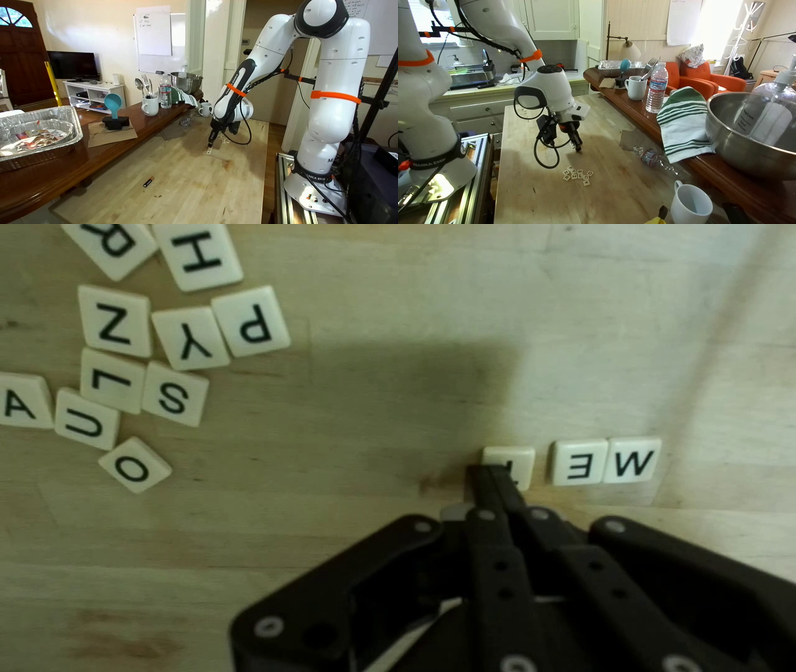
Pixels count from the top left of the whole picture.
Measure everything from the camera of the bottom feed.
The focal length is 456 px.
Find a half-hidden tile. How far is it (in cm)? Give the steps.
Pixel: (520, 460)
Opposite edges: (480, 460), (532, 469)
Span in the image = sqrt((532 - 480)**2 + (469 - 460)**2) = 53 px
True span ~ 2.0 cm
Distance from the camera = focal length * true span / span in the image = 456 * 2.0 / 53 = 17.2 cm
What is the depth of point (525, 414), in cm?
16.0
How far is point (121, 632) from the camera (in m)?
0.229
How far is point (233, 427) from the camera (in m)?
0.162
